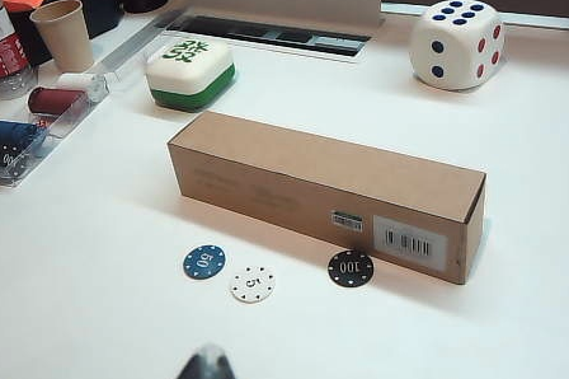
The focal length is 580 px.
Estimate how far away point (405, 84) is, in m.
0.711
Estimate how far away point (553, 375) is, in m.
0.392
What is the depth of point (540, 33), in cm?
75.8
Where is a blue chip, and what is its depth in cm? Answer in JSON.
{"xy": [206, 262], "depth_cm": 52.1}
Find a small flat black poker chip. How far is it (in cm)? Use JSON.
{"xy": [351, 268], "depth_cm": 48.8}
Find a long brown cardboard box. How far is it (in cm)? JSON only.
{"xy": [328, 192], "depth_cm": 48.5}
